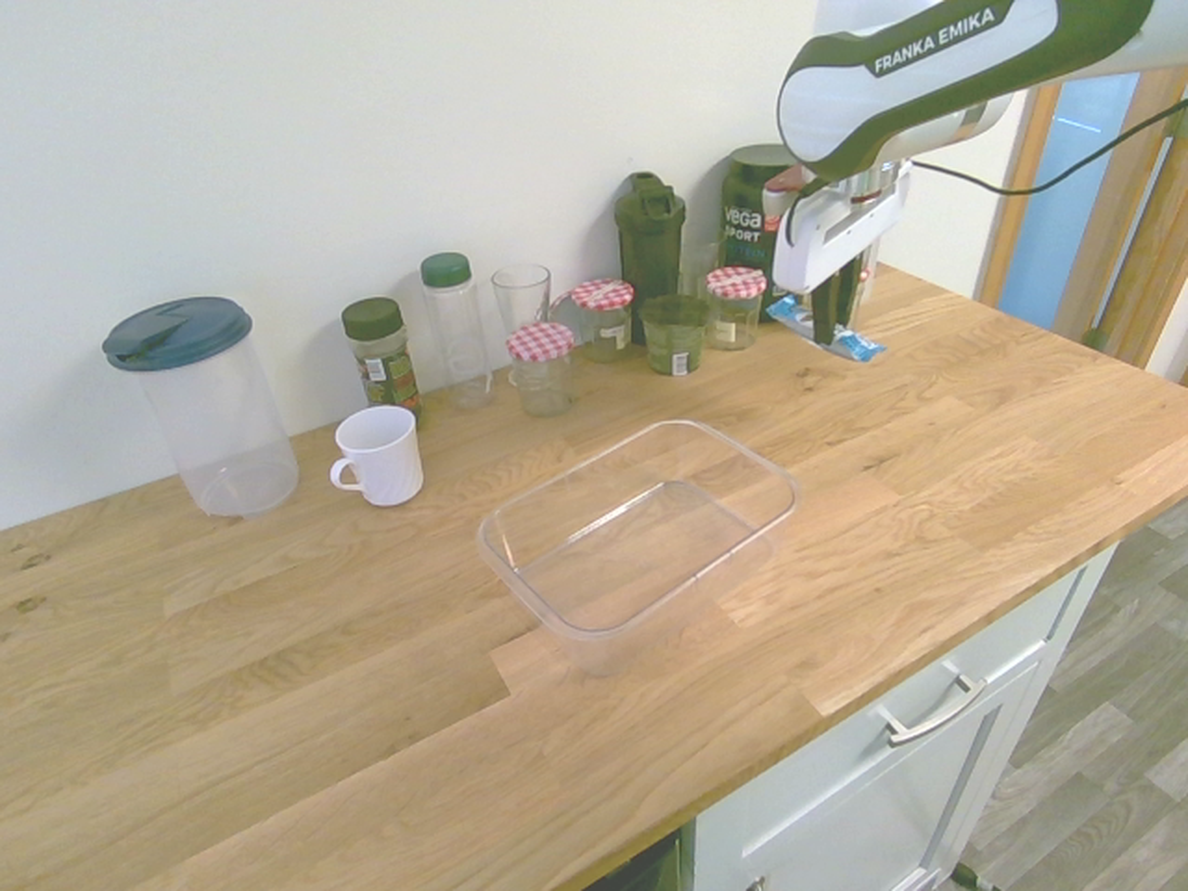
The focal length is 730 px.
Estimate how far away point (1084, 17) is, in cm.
37.0
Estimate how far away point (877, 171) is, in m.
0.654
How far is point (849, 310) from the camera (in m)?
0.792
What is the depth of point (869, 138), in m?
0.505
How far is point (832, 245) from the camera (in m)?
0.690
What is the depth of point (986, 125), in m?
0.565
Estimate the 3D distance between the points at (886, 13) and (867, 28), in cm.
1.6
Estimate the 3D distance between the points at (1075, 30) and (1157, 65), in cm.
5.4
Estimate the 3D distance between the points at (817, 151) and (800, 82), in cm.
4.9
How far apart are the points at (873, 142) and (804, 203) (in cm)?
14.4
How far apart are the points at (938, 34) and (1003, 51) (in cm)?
4.3
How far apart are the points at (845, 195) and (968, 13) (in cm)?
26.1
